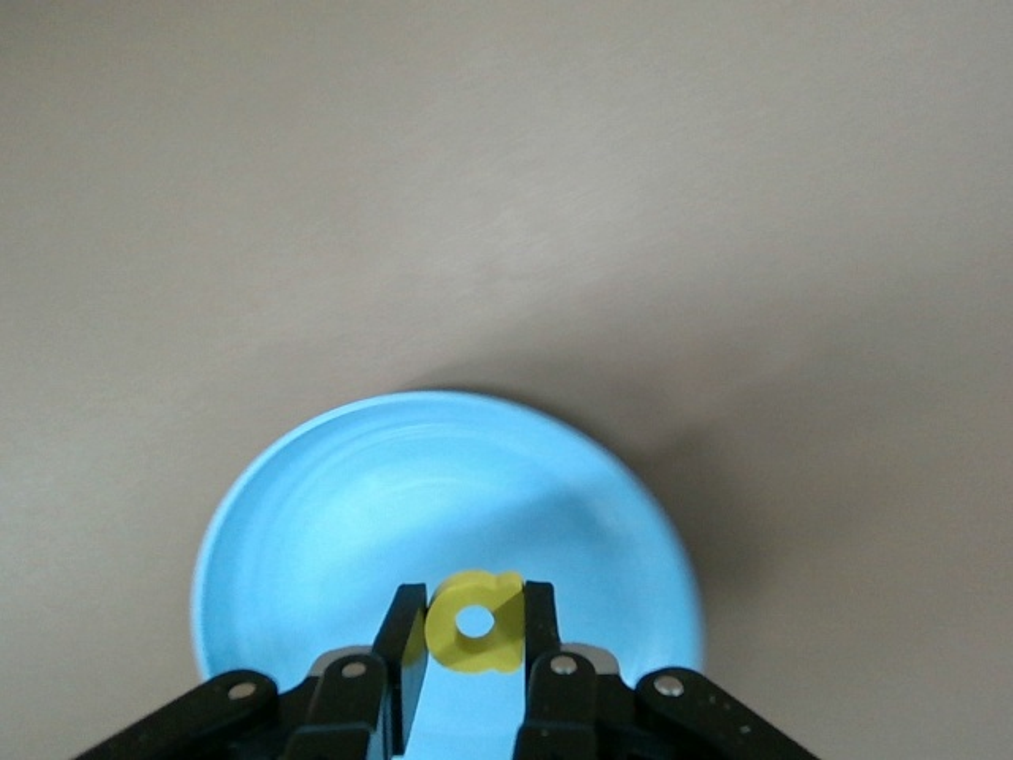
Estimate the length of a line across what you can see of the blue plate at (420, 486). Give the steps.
Physical size ≈ 17.8 cm
Edge pixels: (205, 542), (675, 534)
Apparent size = √((675 − 205)² + (542 − 534)²) = 470 px
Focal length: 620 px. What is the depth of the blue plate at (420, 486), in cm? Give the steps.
Depth = focal length × physical size ÷ apparent size = 620 × 17.8 ÷ 470 = 23.5 cm
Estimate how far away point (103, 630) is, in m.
0.272
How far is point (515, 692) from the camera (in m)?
0.253
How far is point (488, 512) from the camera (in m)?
0.244
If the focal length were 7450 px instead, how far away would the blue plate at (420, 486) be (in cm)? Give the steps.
Depth = focal length × physical size ÷ apparent size = 7450 × 17.8 ÷ 470 = 282.1 cm
